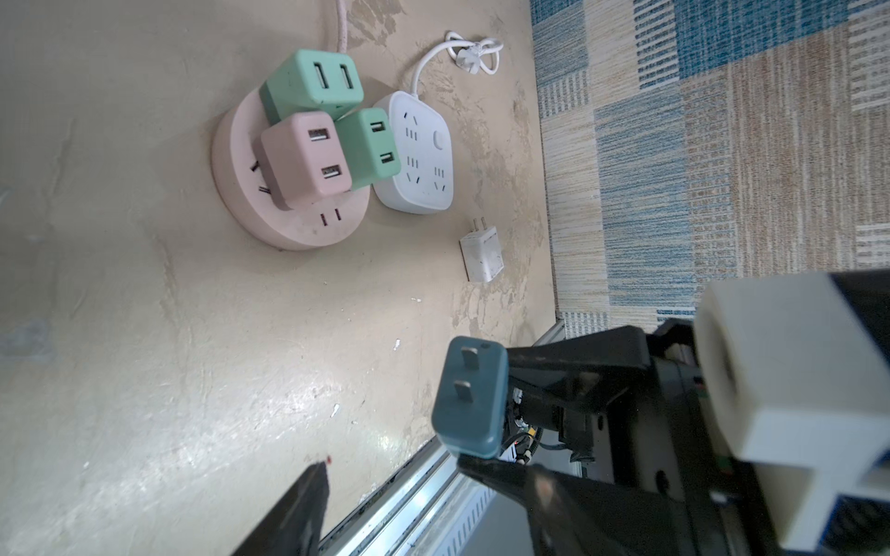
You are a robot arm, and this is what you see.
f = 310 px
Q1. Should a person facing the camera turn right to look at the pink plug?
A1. yes

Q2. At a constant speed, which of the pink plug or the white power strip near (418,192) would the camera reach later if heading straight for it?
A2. the white power strip

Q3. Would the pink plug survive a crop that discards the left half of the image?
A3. no

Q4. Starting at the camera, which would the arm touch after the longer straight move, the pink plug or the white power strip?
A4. the white power strip

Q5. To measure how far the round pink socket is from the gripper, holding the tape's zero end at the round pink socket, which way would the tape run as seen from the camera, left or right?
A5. right

